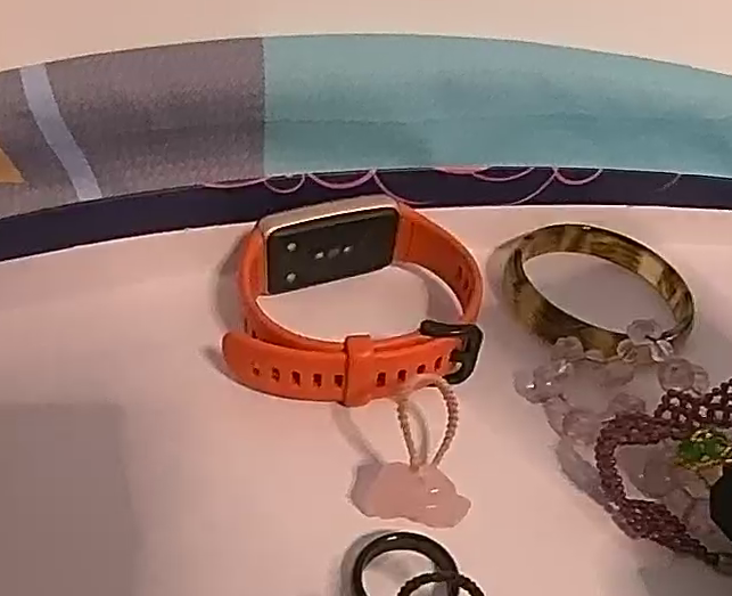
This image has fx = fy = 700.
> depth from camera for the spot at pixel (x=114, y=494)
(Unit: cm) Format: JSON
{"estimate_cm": 14.7}
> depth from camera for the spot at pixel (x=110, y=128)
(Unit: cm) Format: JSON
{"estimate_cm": 25.3}
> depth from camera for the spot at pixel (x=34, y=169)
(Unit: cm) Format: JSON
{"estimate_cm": 25.5}
